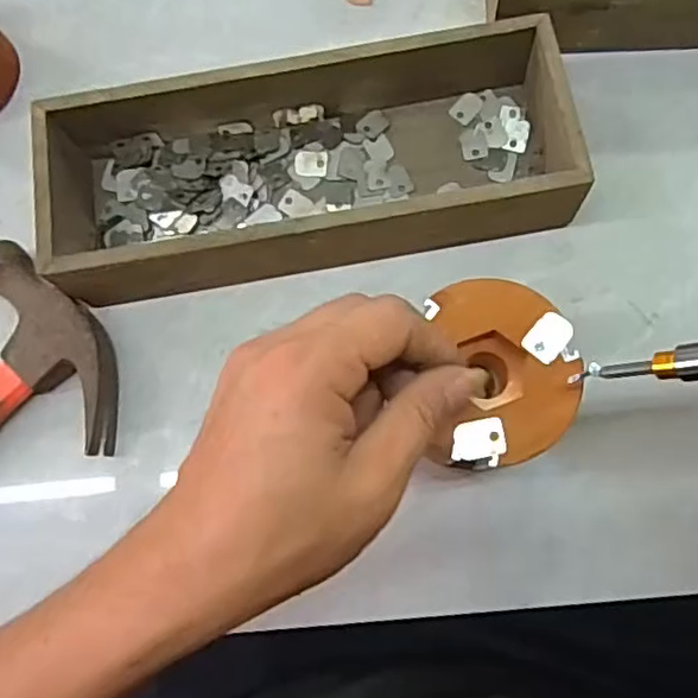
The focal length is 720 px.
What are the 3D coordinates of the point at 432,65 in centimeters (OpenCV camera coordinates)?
(4.8, -15.9, 39.0)

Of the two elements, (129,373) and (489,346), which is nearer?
(489,346)

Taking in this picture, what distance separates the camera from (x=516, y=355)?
30.2 centimetres

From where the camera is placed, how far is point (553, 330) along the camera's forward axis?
0.974ft

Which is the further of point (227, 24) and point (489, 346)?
point (227, 24)

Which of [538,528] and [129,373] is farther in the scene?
[129,373]

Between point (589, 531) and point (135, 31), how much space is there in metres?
0.410

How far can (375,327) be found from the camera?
24.9 cm

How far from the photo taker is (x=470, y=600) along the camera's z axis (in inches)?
14.91

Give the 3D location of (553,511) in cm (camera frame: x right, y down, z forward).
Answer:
(11.0, 8.5, 38.4)

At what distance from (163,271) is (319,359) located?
166 millimetres

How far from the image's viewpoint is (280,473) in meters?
0.228

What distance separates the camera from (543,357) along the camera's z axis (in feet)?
0.972

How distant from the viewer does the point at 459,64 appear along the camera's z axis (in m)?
0.391

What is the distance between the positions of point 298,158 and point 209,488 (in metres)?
0.243

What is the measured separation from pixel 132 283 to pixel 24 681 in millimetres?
195

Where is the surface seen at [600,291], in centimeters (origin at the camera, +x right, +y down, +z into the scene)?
(14.4, -3.4, 39.9)

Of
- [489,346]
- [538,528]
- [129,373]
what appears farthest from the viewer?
[129,373]

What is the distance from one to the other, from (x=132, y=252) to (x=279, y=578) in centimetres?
19.5

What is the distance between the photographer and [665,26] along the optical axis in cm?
40.4

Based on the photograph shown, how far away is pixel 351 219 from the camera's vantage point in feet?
1.185

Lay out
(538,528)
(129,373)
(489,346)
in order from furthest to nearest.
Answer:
(129,373) > (538,528) > (489,346)

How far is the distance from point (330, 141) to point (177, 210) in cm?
9.8
